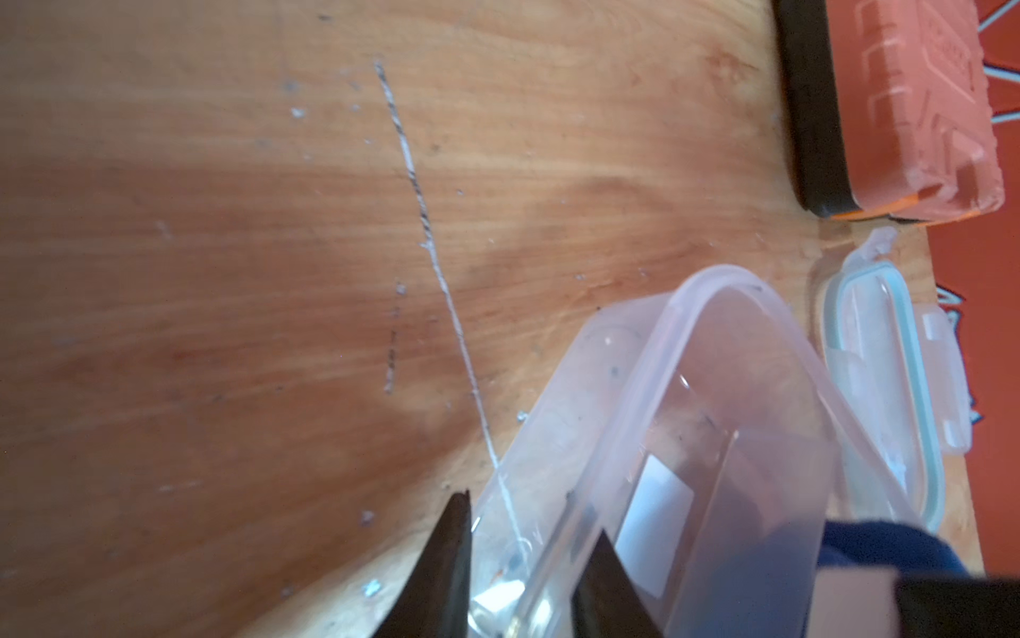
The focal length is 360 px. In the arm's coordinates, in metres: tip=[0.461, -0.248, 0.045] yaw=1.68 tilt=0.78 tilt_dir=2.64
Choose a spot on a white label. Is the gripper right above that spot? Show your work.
White label: at (664, 497)
Going straight down, the gripper lands at: (516, 511)
Error right in the image ≈ 0.091 m
Error up in the image ≈ -0.018 m (measured parallel to the ground, though from here the point appears above the landing spot)
Image right, in the arm's axes = (cos(yaw), sin(yaw)) = (cos(1.68), sin(1.68)) = (-0.109, 0.994)
Image up, in the arm's axes = (-sin(yaw), cos(yaw)) = (-0.994, -0.109)
Move = error right * image right + error up * image up = 0.091 * (-0.109, 0.994) + (-0.018) * (-0.994, -0.109) = (0.008, 0.092) m
Target = tip + move = (0.461, -0.248) + (0.008, 0.092) = (0.469, -0.156) m
Length of the move = sqrt(0.008^2 + 0.092^2) = 0.092 m
Lined up (within 0.02 m)? 0.092 >= 0.02, so no
